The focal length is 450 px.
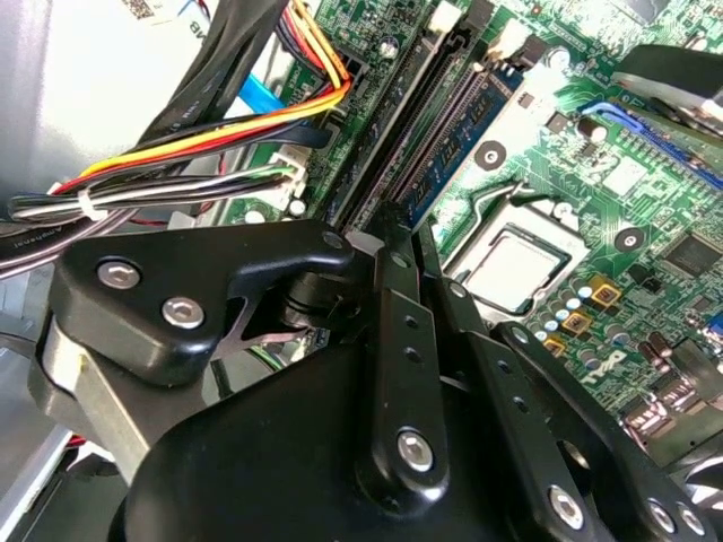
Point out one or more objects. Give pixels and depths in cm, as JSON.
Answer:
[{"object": "ram", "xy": [469, 129], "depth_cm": 14.9}]

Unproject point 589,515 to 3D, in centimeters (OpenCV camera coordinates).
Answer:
(3.5, 3.8, 6.7)

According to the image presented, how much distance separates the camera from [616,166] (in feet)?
0.568

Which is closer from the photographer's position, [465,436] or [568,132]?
[465,436]

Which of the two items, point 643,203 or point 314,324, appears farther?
point 643,203

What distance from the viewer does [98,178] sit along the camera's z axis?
0.122 m

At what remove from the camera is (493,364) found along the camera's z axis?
96 millimetres

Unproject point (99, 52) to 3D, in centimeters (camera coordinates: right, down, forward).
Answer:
(-10.1, -8.3, 17.1)

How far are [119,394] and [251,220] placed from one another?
0.117 metres

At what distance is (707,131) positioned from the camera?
0.366 feet

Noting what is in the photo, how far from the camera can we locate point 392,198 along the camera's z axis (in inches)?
6.83

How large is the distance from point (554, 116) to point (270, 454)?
0.153m

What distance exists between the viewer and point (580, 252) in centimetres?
18.8

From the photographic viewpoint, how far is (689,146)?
12.7 centimetres

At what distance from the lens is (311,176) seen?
17.6cm

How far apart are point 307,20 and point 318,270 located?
0.204ft

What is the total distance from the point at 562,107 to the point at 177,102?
0.130 m

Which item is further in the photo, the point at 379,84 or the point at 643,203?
the point at 643,203
